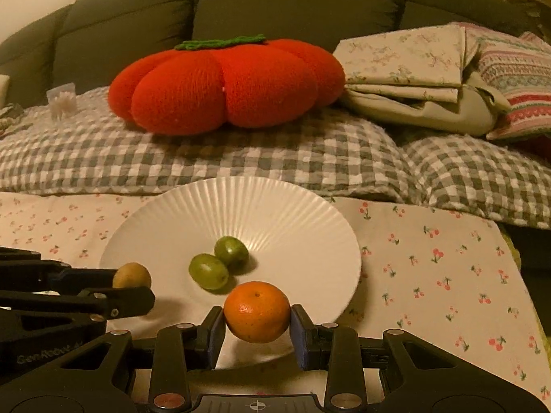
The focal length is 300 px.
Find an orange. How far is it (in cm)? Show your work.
Pixel: (257, 308)
Edges: (223, 312), (290, 312)
Size in pixels = 290 - 223 = 67 px
Physical size ≈ 2.9 cm
Depth = focal length × physical size / size in pixels = 300 × 2.9 / 67 = 13.0 cm
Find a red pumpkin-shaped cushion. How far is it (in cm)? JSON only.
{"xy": [263, 83], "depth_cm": 30.8}
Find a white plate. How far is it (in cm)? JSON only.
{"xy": [304, 247], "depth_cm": 25.6}
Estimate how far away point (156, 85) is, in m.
0.311
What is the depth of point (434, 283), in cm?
23.5
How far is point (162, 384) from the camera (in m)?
0.063
